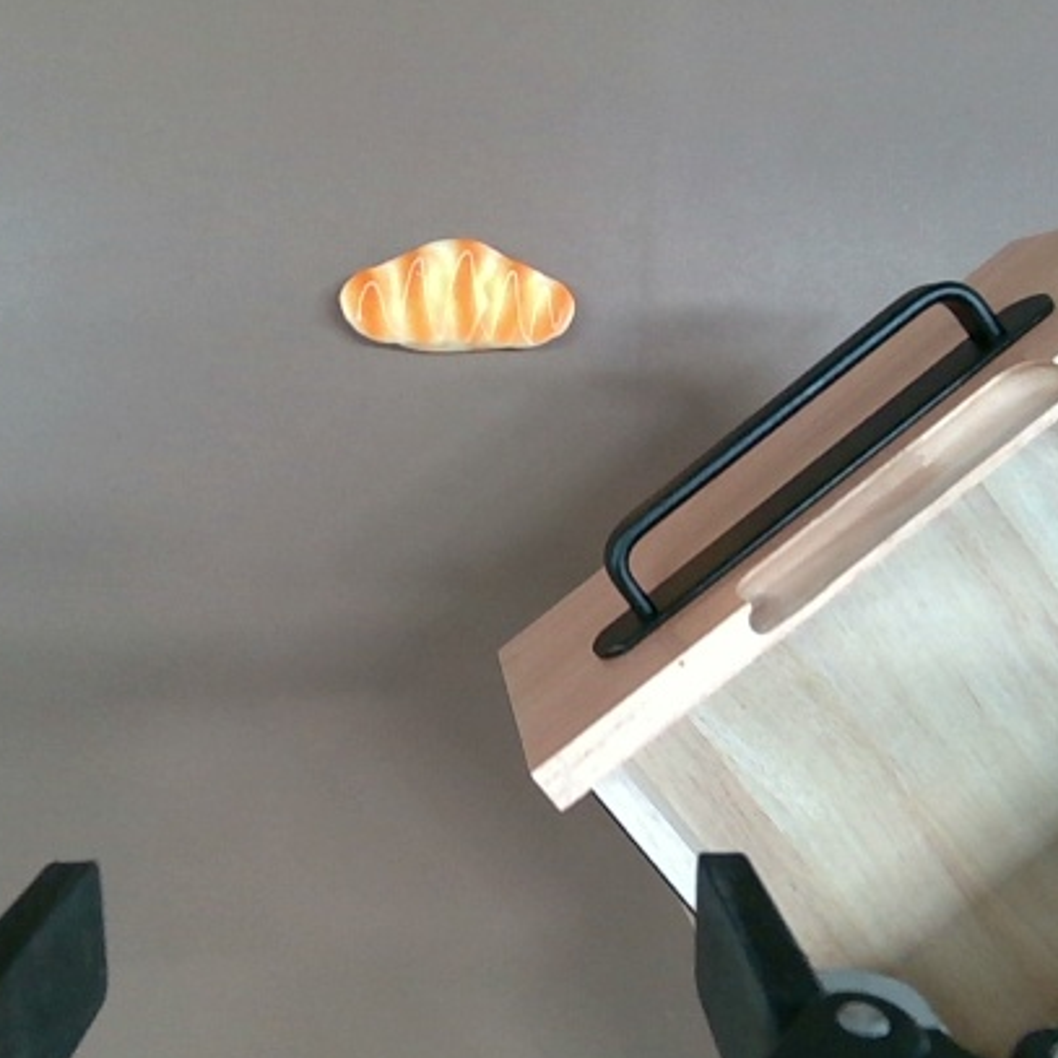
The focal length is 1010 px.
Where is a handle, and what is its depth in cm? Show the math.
Position in the image: (989, 331)
Opposite edges: (618, 591), (981, 300)
Apparent size = √((981 - 618)² + (591 - 300)²) = 465 px
Physical size ≈ 16.5 cm
Depth = focal length · physical size / apparent size = 1010 · 16.5 / 465 = 35.8 cm
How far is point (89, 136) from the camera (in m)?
0.58
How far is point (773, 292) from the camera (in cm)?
60.9
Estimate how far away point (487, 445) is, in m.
0.61
